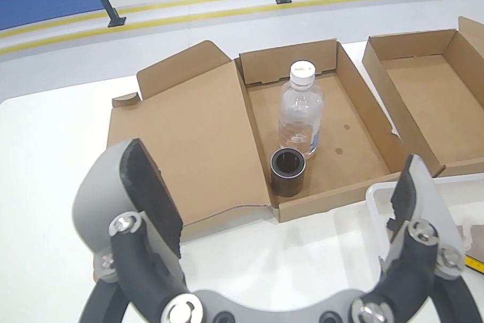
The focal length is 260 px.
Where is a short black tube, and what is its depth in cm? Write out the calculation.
Pixel: (288, 173)
Endpoints: (270, 173), (304, 173)
Size in pixels = 304 - 270 = 34 px
True size ≈ 4.7 cm
Distance from the camera = focal length × true size / size in pixels = 260 × 4.7 / 34 = 35.9 cm
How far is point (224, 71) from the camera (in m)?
0.490
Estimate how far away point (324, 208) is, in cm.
38.3
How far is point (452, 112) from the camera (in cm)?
50.2
